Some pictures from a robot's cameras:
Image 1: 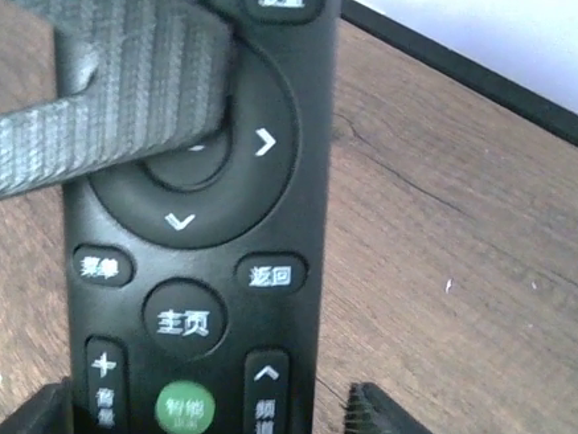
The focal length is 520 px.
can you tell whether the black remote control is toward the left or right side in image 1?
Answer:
left
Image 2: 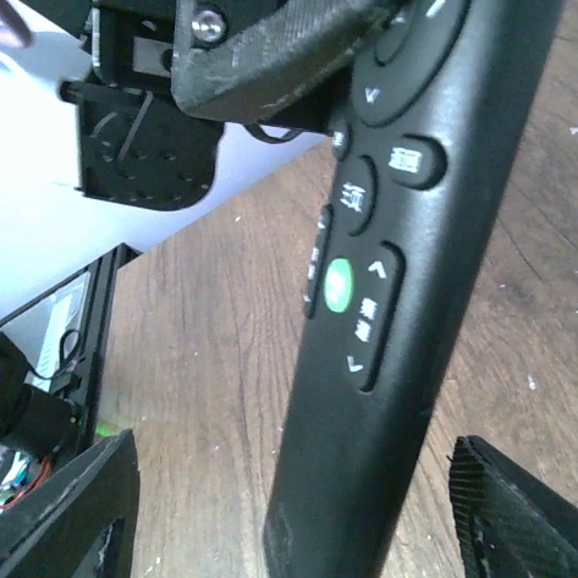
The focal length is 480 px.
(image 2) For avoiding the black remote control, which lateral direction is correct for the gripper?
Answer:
left
